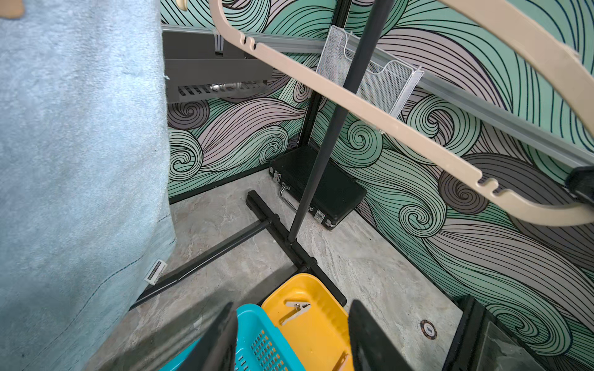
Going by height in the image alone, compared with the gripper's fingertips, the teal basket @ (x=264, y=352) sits lower.
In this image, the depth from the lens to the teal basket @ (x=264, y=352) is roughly 369 mm.
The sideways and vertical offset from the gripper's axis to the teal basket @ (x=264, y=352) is 50 mm left and 320 mm down.
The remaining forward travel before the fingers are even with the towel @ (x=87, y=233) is 74 mm.
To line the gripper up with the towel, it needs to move 168 mm left.
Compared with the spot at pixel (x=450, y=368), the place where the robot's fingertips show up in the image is higher.
